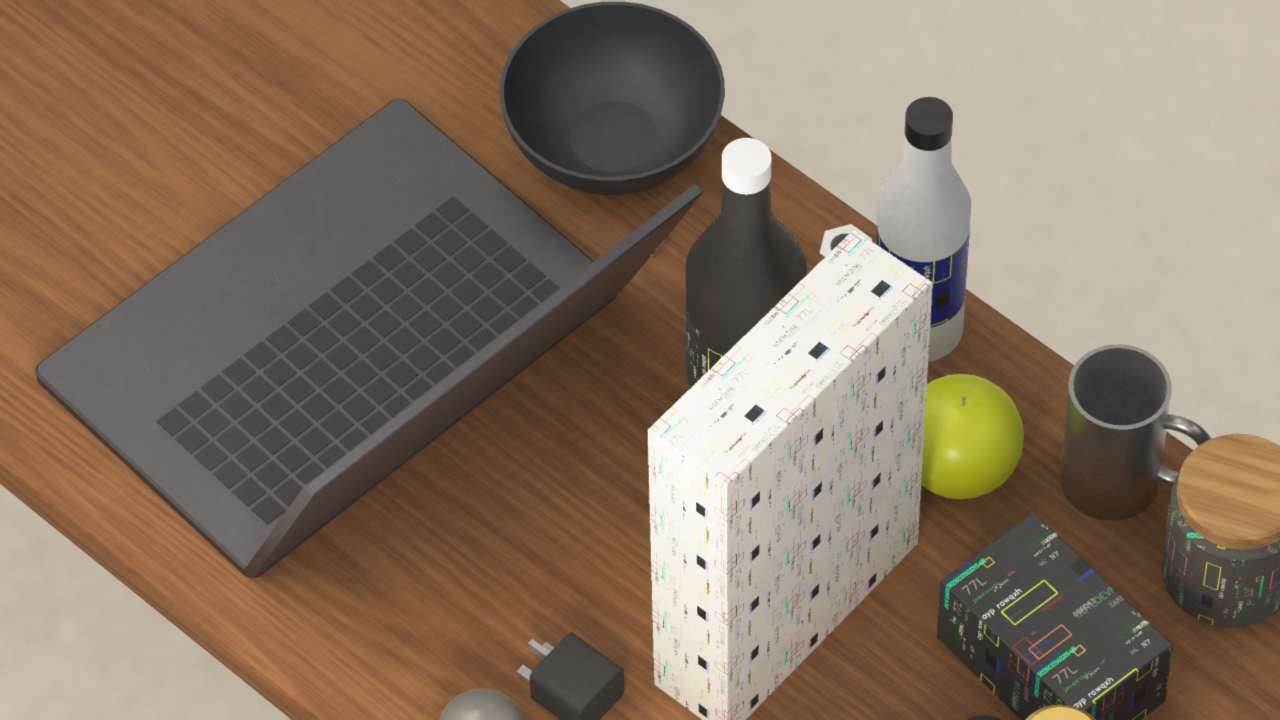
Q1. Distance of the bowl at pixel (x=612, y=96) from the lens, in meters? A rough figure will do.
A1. Close to 3.4 m.

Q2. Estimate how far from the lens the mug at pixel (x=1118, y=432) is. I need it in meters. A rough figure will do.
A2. Its depth is about 3.1 m.

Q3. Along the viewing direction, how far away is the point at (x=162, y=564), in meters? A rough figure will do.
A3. 3.2 m or so.

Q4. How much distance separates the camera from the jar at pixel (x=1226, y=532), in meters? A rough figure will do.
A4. Its depth is about 3.1 m.

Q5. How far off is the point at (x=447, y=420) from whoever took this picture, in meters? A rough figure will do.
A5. It's 3.2 m away.

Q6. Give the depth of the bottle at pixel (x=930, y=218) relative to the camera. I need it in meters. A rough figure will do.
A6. Depth: 3.2 m.

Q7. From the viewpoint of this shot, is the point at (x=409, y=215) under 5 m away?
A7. Yep

